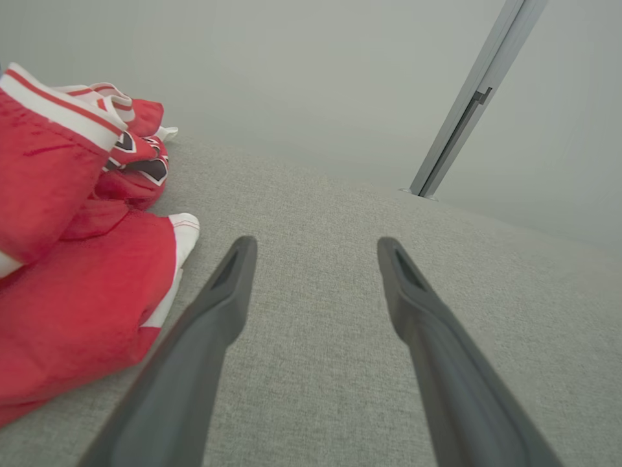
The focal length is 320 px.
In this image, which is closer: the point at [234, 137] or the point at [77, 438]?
point at [77, 438]
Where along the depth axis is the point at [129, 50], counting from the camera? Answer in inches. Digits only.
25.2
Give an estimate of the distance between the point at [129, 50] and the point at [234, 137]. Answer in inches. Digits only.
10.4
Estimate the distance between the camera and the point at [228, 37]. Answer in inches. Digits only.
23.9
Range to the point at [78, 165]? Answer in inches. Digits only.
6.0
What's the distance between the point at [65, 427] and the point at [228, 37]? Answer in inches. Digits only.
25.8
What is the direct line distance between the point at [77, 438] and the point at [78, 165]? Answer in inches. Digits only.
5.0
